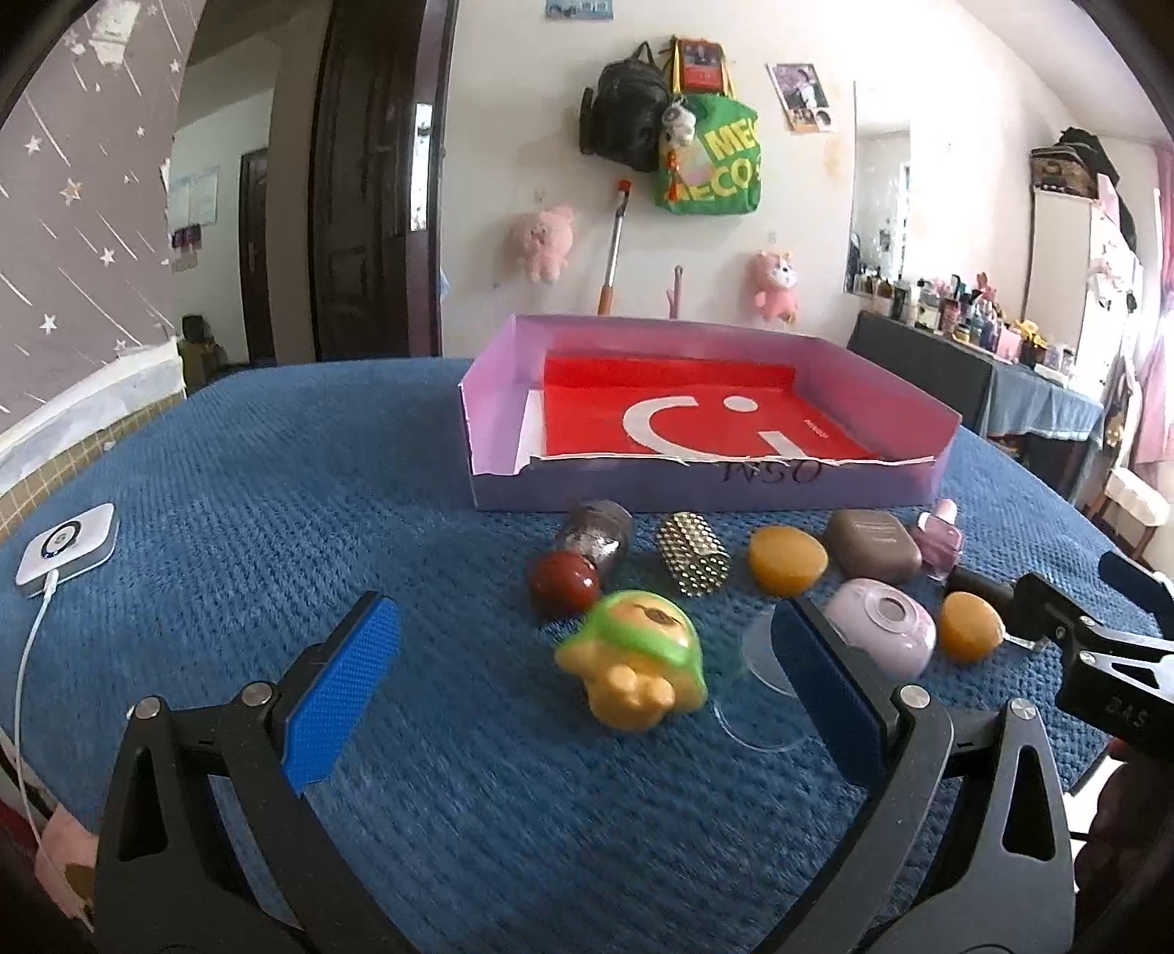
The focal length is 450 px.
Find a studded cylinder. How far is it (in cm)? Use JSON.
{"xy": [690, 548], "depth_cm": 17.9}
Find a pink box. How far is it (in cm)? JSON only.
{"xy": [890, 415], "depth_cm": 30.1}
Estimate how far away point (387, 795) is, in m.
0.098
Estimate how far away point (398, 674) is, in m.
0.139
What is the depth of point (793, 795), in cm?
10.0
